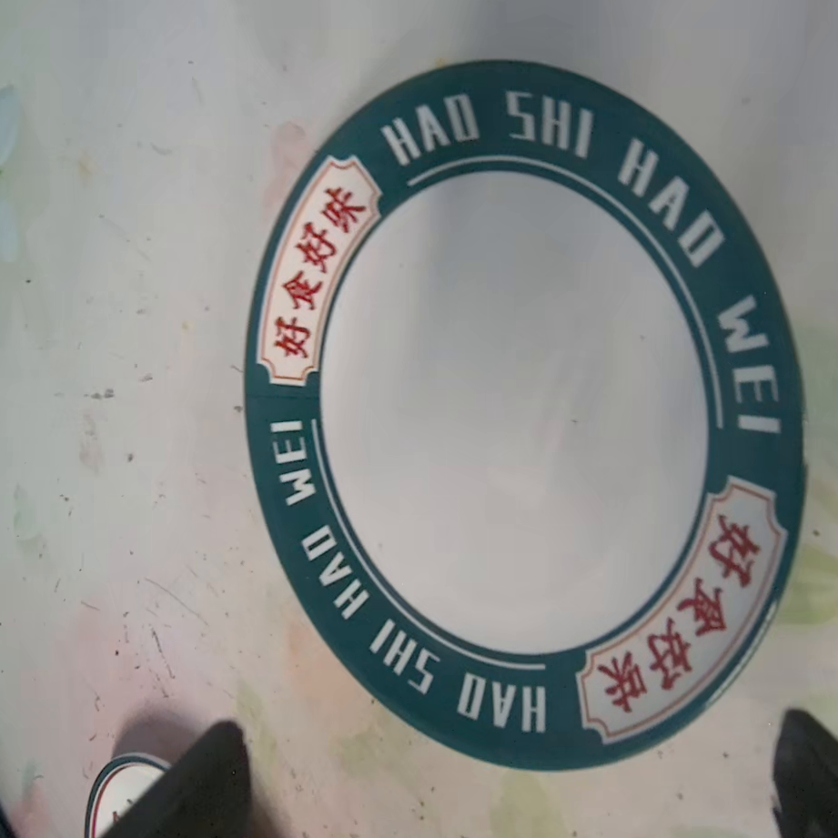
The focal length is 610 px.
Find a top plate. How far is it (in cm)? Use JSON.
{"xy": [531, 482], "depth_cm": 18.1}
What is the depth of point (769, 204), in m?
0.143
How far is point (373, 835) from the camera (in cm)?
23.9
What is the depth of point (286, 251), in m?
0.209
